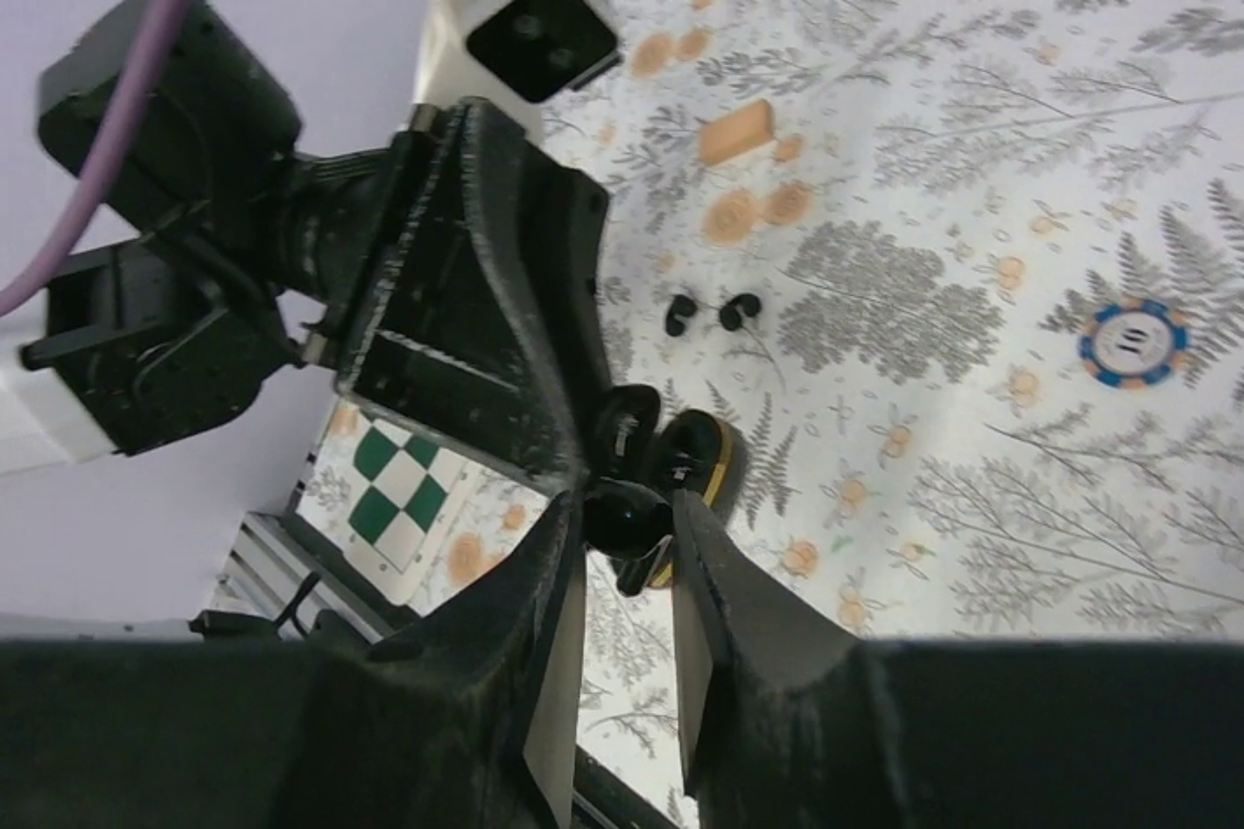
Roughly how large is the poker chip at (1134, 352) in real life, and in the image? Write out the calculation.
Actual span ≈ 4.0 cm
Opposite edges: (1134, 298), (1134, 388)
Apparent span = 388 - 298 = 90 px
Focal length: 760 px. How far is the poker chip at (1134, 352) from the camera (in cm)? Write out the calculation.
Distance from the camera = focal length * actual span / apparent span = 760 * 4.0 / 90 = 33.8 cm
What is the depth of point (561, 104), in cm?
63.5
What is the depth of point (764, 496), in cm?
41.5
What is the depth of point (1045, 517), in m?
0.327
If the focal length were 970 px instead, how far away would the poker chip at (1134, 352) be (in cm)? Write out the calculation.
Distance from the camera = focal length * actual span / apparent span = 970 * 4.0 / 90 = 43.1 cm
